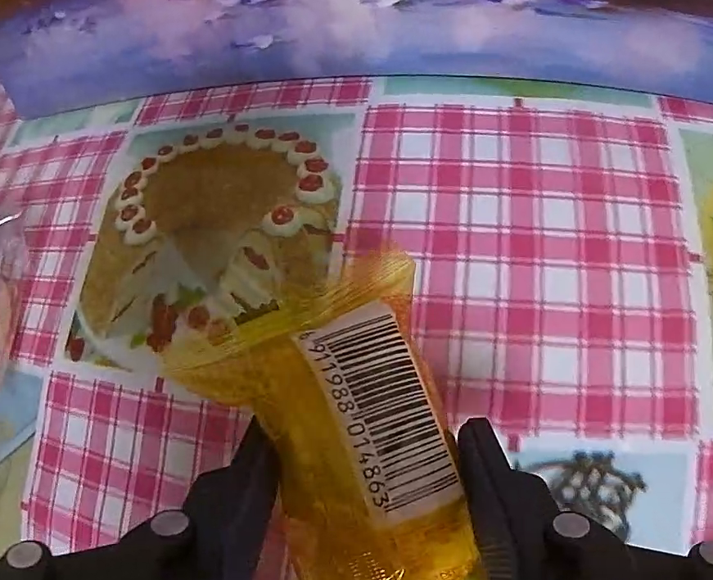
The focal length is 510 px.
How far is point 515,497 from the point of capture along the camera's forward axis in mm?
82

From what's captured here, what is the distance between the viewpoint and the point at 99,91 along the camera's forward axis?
9.17 inches

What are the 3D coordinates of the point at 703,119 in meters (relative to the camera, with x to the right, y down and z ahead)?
(0.144, -0.072, 0.164)

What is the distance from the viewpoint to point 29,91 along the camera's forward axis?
0.240 m

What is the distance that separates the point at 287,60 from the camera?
203mm

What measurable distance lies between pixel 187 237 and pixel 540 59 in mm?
158

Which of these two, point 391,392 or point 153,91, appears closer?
point 391,392

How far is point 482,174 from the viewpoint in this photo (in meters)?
0.175

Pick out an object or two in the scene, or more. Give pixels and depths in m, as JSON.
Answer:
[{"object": "barcode label", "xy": [387, 416], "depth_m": 0.104}]

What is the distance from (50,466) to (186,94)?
18.6cm

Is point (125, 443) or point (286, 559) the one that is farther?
point (125, 443)

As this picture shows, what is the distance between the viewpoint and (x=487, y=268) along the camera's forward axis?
162mm

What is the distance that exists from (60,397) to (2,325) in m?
0.045

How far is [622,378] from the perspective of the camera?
0.139 metres

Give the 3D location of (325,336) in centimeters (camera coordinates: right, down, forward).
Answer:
(-0.7, 1.0, 11.2)

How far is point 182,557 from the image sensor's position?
70 mm

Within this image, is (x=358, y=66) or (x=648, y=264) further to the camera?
(x=358, y=66)

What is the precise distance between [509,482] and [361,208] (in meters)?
0.118
